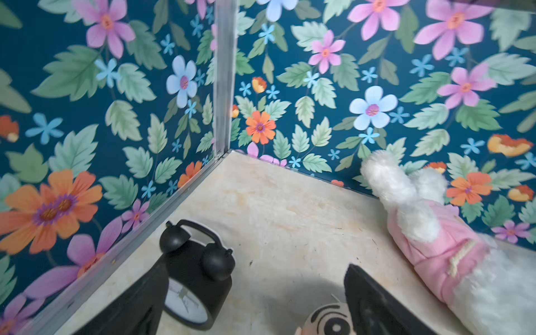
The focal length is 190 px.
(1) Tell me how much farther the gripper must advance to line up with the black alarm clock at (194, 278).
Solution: I'd say 2 inches.
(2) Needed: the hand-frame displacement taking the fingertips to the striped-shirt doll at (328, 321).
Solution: That's 3 inches right, 5 inches down and 1 inch forward.
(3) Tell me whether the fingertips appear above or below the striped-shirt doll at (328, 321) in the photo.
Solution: In the photo, the fingertips are above the striped-shirt doll at (328, 321).
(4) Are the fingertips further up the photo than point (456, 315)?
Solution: Yes.
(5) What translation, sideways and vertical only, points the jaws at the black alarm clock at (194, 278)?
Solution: About 2 inches left and 3 inches down.
